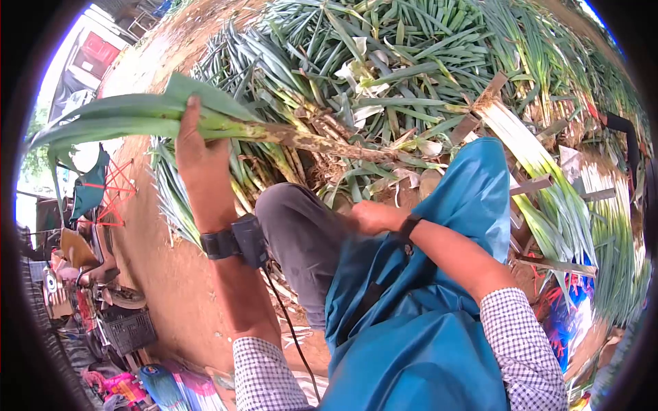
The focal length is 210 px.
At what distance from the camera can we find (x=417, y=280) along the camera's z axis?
15.13 inches

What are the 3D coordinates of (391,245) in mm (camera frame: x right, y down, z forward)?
(118, 75, 459)

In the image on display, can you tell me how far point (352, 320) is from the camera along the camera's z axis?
1.287ft

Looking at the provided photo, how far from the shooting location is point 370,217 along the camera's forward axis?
42.7cm

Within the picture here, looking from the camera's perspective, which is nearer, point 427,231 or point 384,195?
point 427,231

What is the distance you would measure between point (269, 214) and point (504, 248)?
18.83 inches

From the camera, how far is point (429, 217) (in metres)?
0.416

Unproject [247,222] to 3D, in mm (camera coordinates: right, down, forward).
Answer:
(-109, 12, 236)

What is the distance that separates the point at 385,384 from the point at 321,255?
26.2cm

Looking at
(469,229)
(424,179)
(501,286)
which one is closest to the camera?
(501,286)

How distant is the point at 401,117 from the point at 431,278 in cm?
67.2

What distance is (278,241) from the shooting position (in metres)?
0.387

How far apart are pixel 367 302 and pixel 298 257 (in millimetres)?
167

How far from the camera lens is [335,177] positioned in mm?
797

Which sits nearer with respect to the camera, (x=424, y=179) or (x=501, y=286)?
(x=501, y=286)

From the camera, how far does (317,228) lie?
1.333ft

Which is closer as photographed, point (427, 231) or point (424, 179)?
point (427, 231)

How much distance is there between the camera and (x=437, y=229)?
1.125ft

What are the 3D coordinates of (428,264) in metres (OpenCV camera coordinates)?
(0.186, 0.109, 0.402)

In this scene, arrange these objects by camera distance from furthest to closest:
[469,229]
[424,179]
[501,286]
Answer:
[424,179] → [469,229] → [501,286]

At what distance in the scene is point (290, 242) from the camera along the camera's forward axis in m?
0.384

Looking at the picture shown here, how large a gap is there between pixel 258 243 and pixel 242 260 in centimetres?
4.4

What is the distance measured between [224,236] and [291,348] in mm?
848
